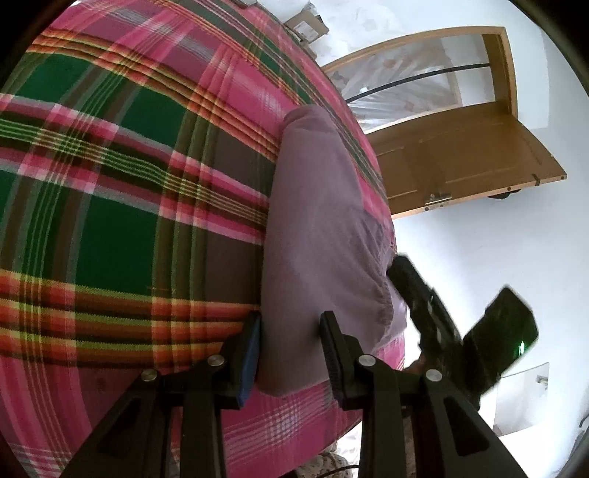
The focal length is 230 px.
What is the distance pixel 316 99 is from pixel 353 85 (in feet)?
5.348

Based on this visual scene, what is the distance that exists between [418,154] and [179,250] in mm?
1774

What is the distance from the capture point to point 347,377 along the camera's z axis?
74 millimetres

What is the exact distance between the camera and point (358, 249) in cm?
20.5

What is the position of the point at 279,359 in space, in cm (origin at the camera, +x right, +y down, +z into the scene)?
(-0.7, 5.5, 11.3)

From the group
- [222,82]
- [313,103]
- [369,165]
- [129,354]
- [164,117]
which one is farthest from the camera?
[369,165]

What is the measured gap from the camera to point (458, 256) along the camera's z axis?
1199 mm

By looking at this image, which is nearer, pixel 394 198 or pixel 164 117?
pixel 164 117

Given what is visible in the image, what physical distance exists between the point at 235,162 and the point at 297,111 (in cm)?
10.4

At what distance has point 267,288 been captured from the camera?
125 mm

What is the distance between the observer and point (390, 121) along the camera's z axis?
1677mm

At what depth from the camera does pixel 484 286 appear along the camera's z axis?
1.033m

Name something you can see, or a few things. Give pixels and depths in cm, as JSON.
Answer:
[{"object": "purple garment", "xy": [316, 228], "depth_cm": 16.2}, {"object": "open wooden door", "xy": [460, 154], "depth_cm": 110.8}, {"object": "plaid bed cover", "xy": [110, 206], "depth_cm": 6.6}]

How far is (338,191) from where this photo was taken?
0.191 metres

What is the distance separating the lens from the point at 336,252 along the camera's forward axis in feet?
0.585

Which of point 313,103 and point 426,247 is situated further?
point 426,247

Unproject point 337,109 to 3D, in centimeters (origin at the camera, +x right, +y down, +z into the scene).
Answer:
(10.6, -34.6, 42.9)

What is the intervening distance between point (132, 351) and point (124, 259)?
0.036m
